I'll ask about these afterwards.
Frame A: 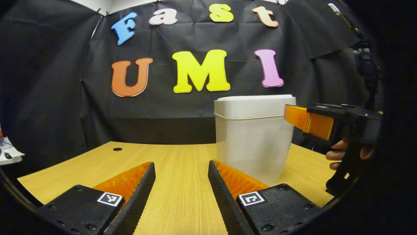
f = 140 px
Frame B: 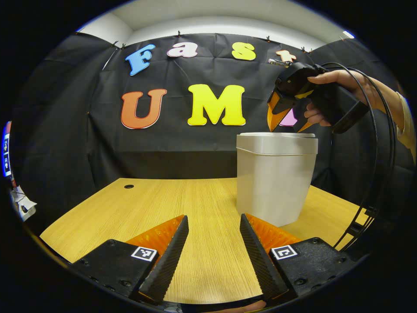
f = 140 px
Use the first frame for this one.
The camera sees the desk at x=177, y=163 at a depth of 49 centimeters.
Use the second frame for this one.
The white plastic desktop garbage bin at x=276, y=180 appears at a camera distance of 26 centimeters.
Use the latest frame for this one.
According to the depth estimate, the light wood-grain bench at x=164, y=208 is 42 centimeters from the camera.
